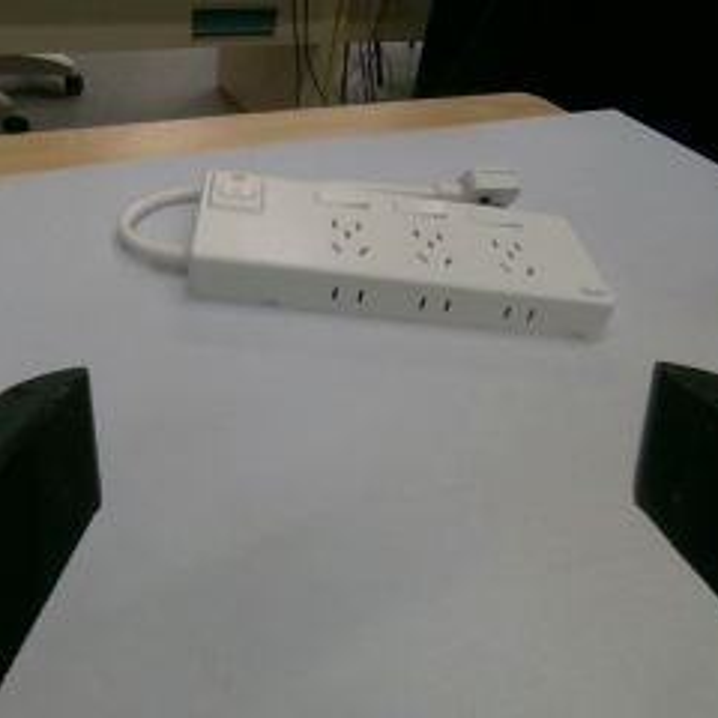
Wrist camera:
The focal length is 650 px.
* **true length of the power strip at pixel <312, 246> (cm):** 21.0
